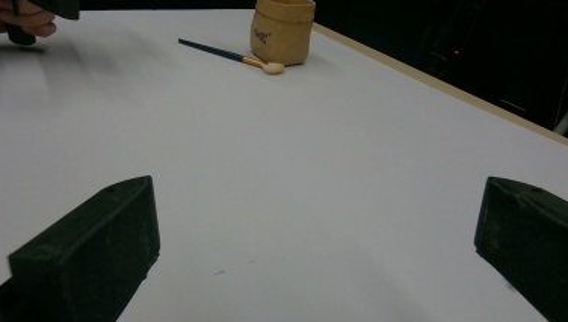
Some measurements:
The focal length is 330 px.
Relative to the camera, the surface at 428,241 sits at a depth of 0.210 metres.
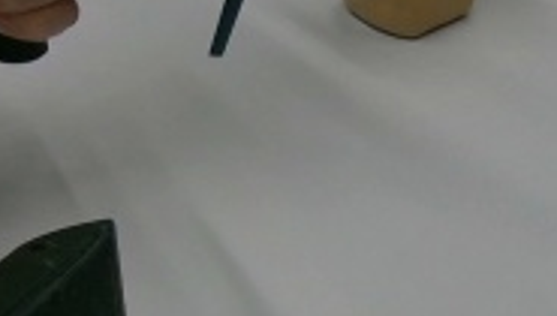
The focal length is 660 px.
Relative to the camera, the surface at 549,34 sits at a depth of 0.349 metres.
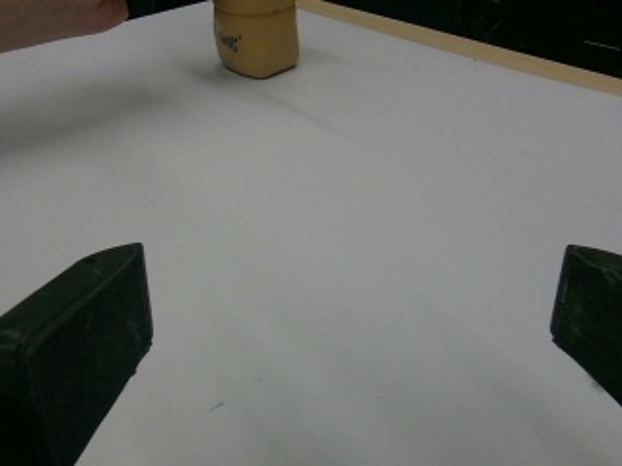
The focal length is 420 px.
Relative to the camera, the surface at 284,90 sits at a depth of 0.379 metres.
